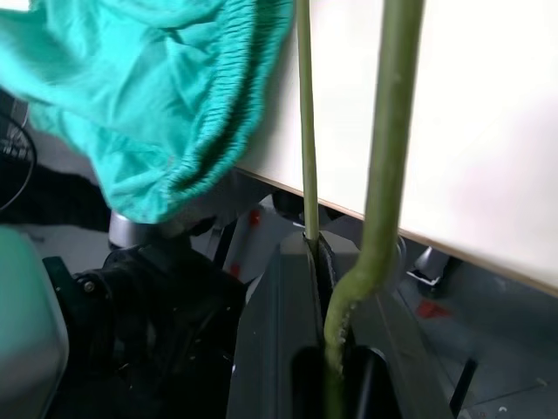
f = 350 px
[INFO] lens-to-surface at 333,249 distance: 8.0 centimetres
[INFO] the surface at 462,134 distance to camera: 12.2 centimetres
[INFO] camera range to the surface at 326,268: 7.8 centimetres
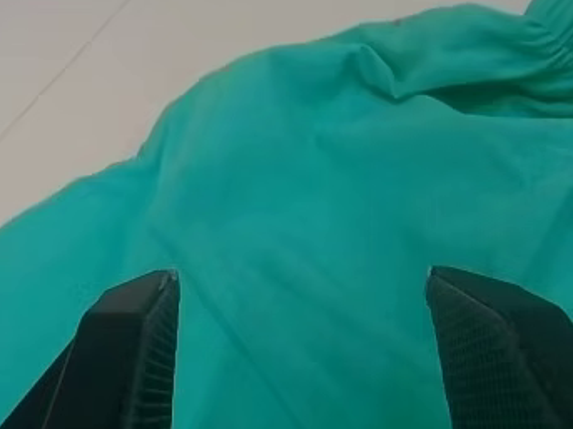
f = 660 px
[INFO] lens-to-surface at 204,141 distance: 20.5 centimetres
[INFO] the surface at 156,129 distance to camera: 22.2 centimetres
[INFO] camera range to the surface at 344,99: 21.5 centimetres
